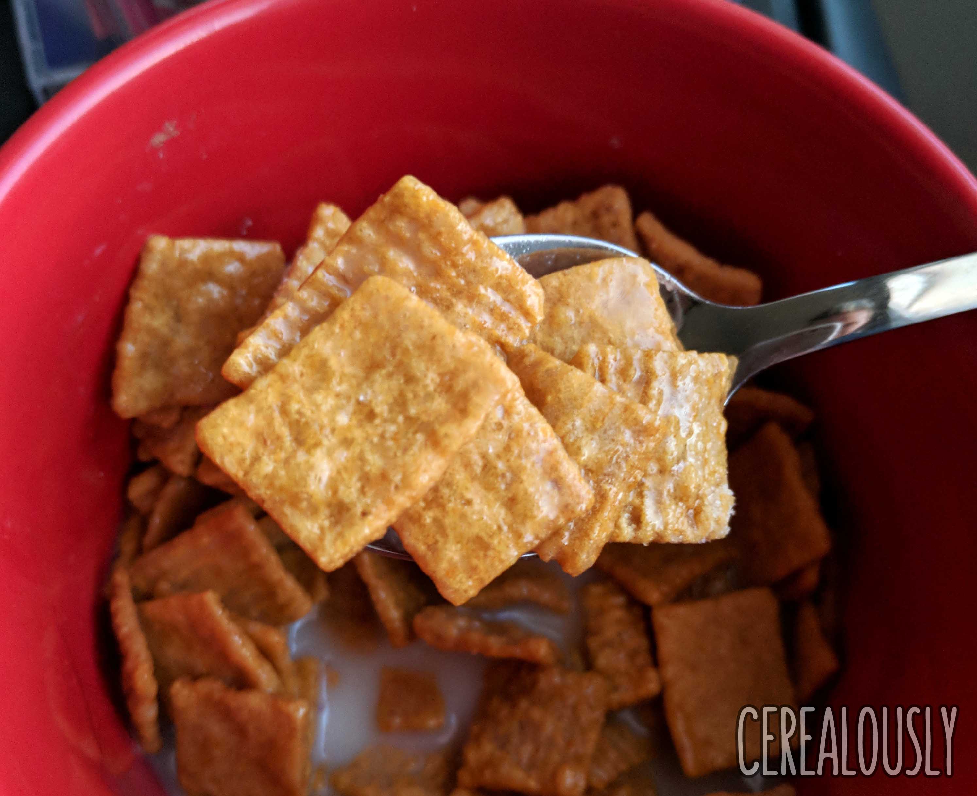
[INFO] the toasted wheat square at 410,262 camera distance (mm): 97
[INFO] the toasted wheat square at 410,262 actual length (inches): 1.0
